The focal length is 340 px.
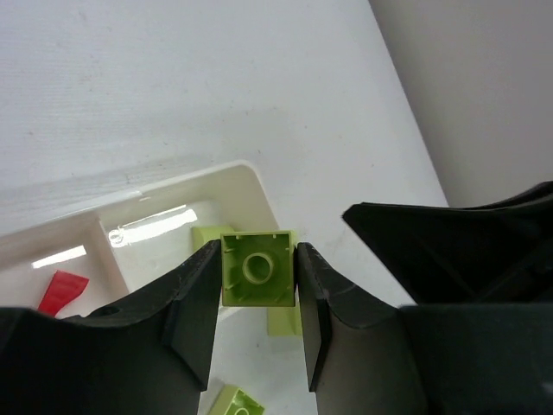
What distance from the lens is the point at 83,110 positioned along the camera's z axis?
25.7 centimetres

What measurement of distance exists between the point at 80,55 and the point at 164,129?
3.26 inches

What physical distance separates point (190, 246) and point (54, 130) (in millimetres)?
130

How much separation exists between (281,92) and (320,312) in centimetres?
35.5

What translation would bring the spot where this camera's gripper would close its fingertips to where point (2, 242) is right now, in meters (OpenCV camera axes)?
(-0.135, -0.001, 0.021)

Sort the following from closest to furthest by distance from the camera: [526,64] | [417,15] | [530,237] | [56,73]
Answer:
1. [530,237]
2. [56,73]
3. [526,64]
4. [417,15]

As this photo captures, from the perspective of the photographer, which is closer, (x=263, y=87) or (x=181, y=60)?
(x=181, y=60)

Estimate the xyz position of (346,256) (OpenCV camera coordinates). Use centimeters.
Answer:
(7.8, 5.1, 39.0)

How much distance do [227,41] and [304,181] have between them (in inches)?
6.81

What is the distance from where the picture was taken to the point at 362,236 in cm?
19.8

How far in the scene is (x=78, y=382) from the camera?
4.4cm

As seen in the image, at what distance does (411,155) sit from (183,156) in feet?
1.28

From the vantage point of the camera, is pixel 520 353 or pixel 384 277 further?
pixel 384 277

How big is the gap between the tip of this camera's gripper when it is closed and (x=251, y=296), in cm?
2.1

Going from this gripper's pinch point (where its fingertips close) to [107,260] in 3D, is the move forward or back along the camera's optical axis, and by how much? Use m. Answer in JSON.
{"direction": "forward", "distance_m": 0.073}

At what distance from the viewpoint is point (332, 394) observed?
0.07 m

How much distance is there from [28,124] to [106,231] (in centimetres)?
9.1

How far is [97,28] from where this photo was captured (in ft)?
0.92

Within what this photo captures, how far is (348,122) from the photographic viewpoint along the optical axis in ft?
1.51

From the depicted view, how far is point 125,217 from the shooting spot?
237 millimetres

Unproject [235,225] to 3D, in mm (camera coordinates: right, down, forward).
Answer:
(-38, 11, 299)

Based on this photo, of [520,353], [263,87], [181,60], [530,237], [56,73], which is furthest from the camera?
[263,87]

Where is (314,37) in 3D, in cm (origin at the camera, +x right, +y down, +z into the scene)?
(4.9, -24.2, 46.5)

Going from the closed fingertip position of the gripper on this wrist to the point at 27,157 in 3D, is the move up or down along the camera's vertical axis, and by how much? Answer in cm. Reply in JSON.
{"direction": "up", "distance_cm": 5.3}

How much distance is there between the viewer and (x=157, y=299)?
8.4cm

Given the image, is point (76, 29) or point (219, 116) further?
point (219, 116)

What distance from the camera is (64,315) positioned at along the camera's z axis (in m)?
0.21
